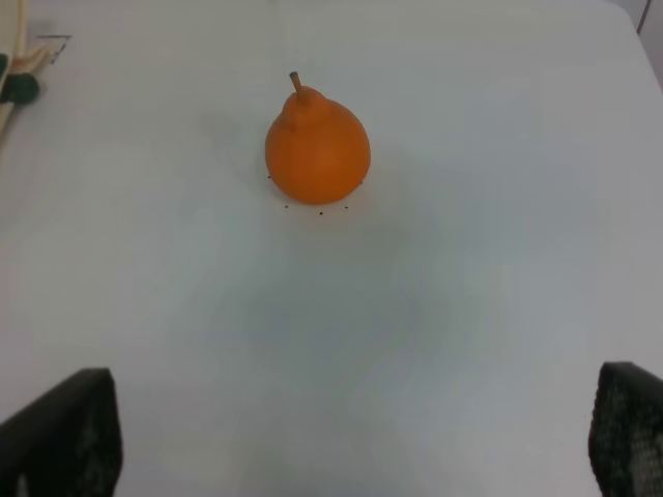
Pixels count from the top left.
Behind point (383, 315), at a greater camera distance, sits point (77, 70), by 19 cm.
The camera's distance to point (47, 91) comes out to 60 cm.
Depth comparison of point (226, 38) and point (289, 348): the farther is point (226, 38).
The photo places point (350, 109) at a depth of 57 cm.
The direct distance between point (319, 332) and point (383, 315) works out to 5 cm.
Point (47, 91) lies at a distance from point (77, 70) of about 4 cm.
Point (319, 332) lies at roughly 42 cm from the camera.
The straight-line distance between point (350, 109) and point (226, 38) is 17 cm.
